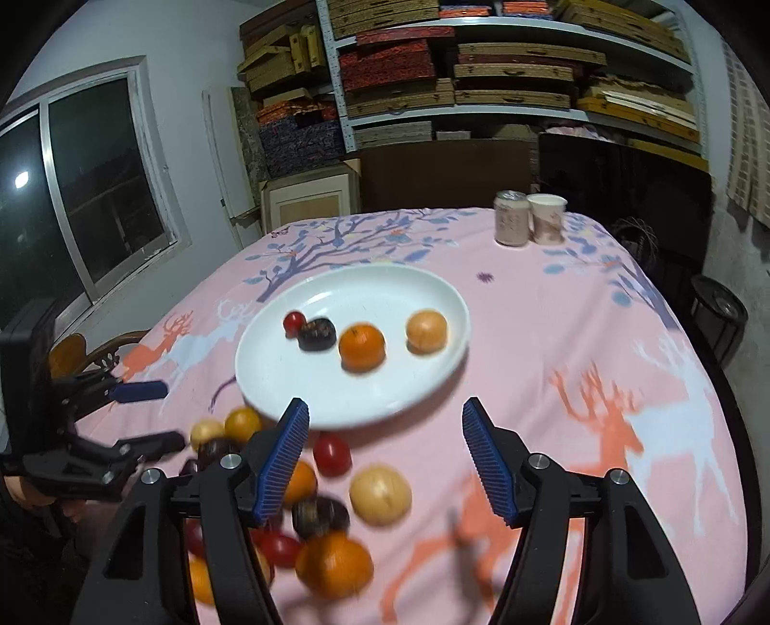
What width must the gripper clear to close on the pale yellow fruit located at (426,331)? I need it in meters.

I'd say 0.042 meters.

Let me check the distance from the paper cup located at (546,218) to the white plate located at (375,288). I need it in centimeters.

That's roughly 32.6 centimeters.

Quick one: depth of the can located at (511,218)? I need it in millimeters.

The camera is 452 millimeters from the can located at (511,218).

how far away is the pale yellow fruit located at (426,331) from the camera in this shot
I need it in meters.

Maybe 0.287 meters.

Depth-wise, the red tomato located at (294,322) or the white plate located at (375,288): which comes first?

Should be the red tomato.

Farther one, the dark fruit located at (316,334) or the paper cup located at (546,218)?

That's the paper cup.

